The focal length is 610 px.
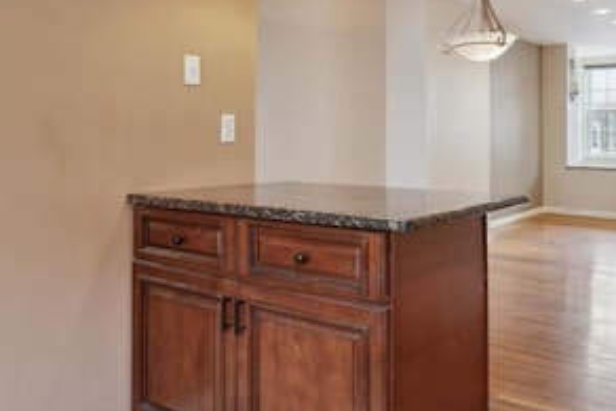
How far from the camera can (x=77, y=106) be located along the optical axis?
202cm

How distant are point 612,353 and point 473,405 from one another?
1649mm

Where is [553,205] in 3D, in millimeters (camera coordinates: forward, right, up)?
(9102, 3742, 23)

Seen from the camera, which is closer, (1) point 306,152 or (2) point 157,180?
(2) point 157,180

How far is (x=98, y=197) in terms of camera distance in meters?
2.11

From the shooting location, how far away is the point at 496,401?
8.79 feet

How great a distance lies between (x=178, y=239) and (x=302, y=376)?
2.07 feet

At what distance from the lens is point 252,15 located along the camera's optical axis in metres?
2.58

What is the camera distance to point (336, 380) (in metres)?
1.67

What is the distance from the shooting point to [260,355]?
184cm

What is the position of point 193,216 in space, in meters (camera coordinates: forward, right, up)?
(2.00, -0.37, -0.03)

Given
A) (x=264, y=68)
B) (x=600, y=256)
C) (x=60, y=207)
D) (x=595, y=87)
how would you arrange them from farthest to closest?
(x=595, y=87)
(x=600, y=256)
(x=264, y=68)
(x=60, y=207)

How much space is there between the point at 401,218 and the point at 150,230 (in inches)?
40.4

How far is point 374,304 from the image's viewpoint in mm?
1572

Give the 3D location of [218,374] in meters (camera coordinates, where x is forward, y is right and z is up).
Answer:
(1.96, -0.27, -0.51)

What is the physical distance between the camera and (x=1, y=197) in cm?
187

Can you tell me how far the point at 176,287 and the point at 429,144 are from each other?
12.8 feet

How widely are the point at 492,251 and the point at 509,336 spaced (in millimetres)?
2665

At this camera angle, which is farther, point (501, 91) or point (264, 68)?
point (501, 91)

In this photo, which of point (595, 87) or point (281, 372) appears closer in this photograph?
point (281, 372)

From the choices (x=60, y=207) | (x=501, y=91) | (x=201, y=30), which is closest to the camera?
(x=60, y=207)

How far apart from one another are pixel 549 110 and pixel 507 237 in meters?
2.88

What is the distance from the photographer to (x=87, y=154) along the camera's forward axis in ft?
6.77
